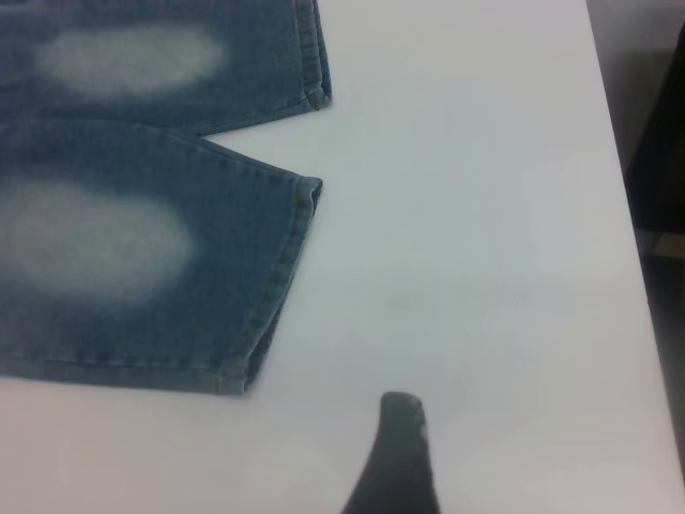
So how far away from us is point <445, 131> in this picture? 54.9 cm
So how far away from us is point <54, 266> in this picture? 48.5 cm
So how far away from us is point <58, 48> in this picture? 61.8 cm
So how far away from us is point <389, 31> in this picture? 61.9 cm
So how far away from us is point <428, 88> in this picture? 57.7 cm
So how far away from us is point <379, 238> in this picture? 49.1 cm
